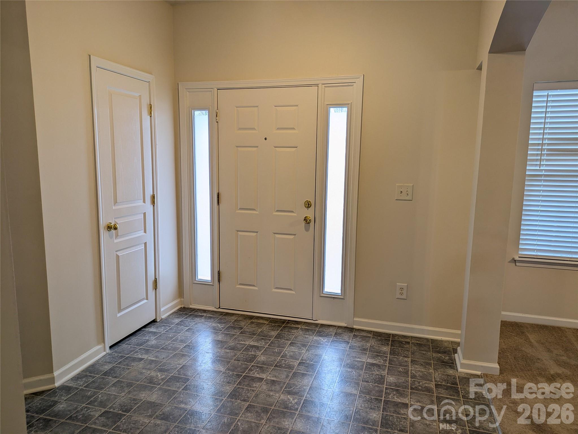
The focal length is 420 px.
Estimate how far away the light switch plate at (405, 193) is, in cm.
337.4
